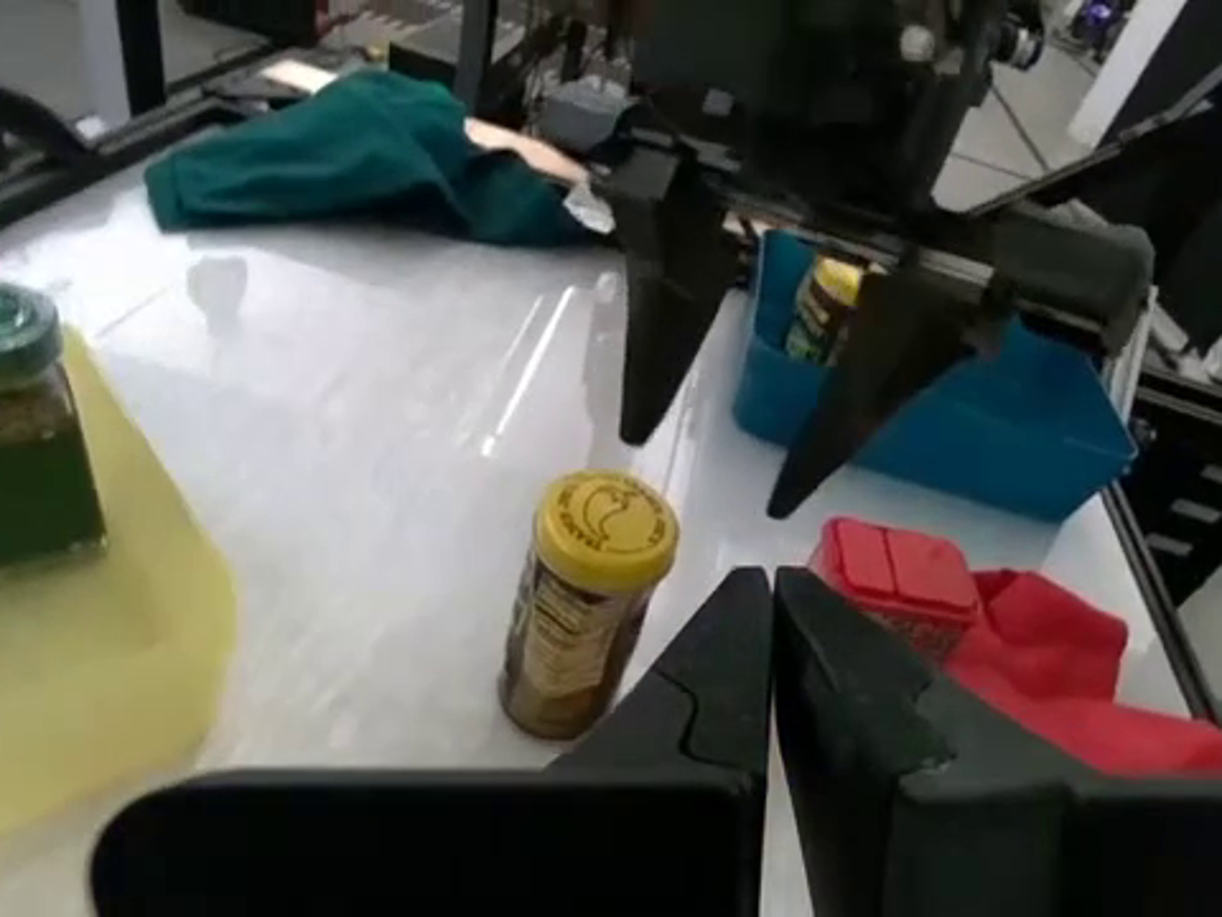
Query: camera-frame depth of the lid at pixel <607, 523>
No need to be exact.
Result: 280 millimeters.
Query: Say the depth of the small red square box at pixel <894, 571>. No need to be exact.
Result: 349 millimeters.
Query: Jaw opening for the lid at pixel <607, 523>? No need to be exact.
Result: 49 millimeters.
